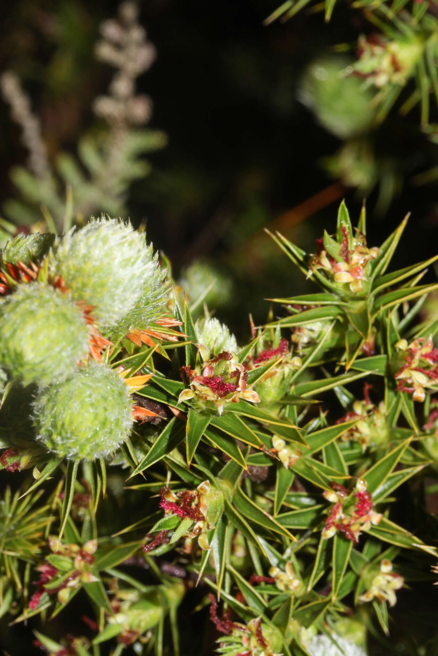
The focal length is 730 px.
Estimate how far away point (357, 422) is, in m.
0.103
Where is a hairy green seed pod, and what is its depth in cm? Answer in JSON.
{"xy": [104, 267], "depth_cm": 8.2}
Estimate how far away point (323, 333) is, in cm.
10.7
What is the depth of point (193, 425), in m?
0.088
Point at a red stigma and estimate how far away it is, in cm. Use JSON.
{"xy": [217, 620], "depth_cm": 10.0}
